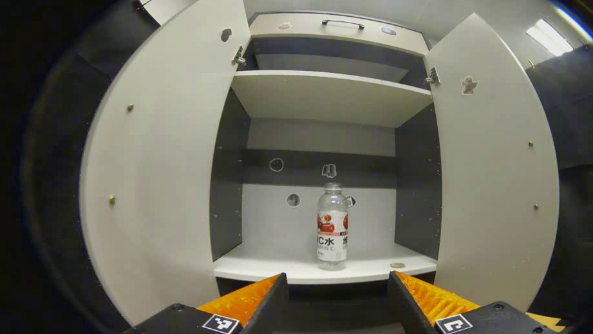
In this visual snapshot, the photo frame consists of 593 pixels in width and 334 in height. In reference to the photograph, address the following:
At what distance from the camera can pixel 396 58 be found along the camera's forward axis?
44.1 centimetres

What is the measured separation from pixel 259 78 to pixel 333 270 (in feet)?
1.536

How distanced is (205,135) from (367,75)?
50.0 centimetres

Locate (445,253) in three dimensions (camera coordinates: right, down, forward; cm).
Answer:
(27.7, 18.7, 28.3)

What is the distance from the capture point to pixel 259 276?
308 mm

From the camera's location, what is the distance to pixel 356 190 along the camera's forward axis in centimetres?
57.2

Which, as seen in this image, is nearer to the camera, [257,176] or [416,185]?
[416,185]

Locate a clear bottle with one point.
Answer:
(331, 225)

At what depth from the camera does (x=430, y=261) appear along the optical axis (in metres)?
0.326

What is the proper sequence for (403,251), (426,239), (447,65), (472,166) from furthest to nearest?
1. (403,251)
2. (426,239)
3. (447,65)
4. (472,166)

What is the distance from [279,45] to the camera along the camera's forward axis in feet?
1.515

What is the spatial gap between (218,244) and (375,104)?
0.515 m

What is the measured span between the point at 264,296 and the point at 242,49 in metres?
0.498

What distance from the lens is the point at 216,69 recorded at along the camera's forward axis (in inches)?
11.94

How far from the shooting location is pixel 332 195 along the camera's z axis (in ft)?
1.211

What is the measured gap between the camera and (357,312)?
393 mm

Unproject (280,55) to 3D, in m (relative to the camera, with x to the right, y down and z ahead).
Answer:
(-0.063, -0.355, 0.502)

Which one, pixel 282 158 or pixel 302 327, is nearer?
pixel 302 327
